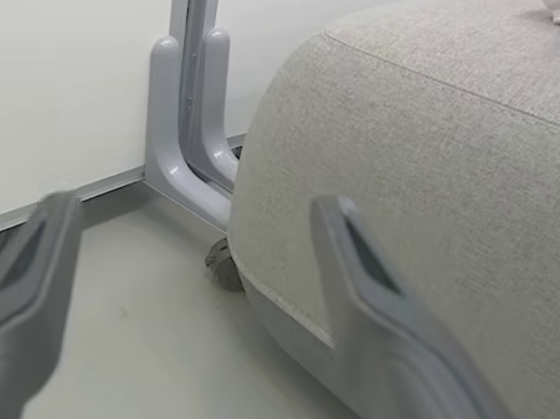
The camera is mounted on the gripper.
[request] Depth check: which is nearer the camera, the grey upright post at (198, 51) or the point at (447, 404)? Return JSON.
[reply] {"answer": "point at (447, 404)"}
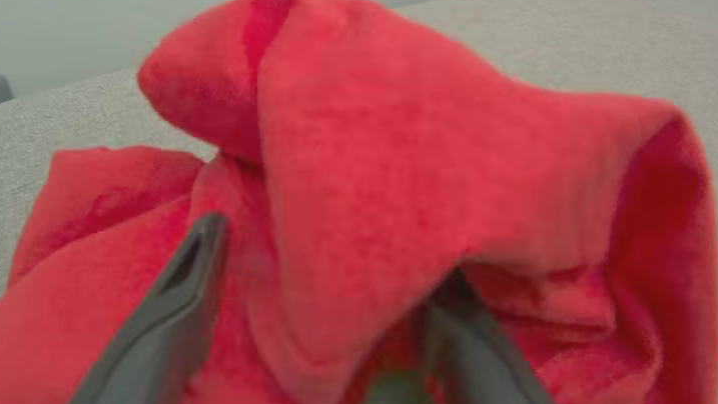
[request] Depth check: which is nearer the camera, the point at (119, 133) or the point at (100, 47)? Return JSON.
[reply] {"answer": "point at (119, 133)"}
